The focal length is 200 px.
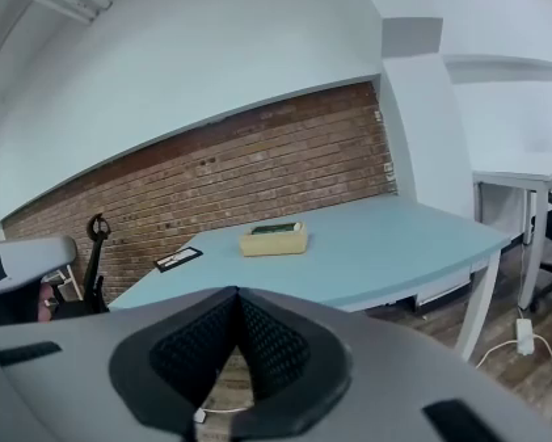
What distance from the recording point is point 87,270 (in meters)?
0.838

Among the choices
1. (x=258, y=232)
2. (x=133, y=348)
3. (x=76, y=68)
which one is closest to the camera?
(x=133, y=348)

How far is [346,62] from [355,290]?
1.076 m

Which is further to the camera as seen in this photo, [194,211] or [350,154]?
[194,211]

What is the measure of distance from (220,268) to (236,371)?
79.6cm

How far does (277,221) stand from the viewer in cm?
114.1

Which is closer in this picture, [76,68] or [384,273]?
[384,273]

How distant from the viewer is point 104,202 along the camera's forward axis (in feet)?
4.083

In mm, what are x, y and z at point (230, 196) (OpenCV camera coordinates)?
(-280, -151, 1184)

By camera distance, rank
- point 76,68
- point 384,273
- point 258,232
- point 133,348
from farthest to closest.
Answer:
point 76,68, point 258,232, point 384,273, point 133,348

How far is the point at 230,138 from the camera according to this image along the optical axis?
109.3cm

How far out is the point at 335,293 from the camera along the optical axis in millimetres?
448

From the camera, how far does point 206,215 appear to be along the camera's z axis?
4.016ft

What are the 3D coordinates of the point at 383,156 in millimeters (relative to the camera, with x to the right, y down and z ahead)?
(644, -358, 1090)

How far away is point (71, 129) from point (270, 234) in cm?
176.4

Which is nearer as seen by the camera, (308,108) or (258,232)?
(258,232)

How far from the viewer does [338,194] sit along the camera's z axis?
1157 mm

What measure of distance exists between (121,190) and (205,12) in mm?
1391

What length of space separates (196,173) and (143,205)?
49.5cm

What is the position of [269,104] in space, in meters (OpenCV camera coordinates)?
(-0.021, -0.675, 1.035)

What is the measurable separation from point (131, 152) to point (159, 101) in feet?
1.546

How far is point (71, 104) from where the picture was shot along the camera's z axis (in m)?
0.893

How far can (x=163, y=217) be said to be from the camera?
124.2 centimetres
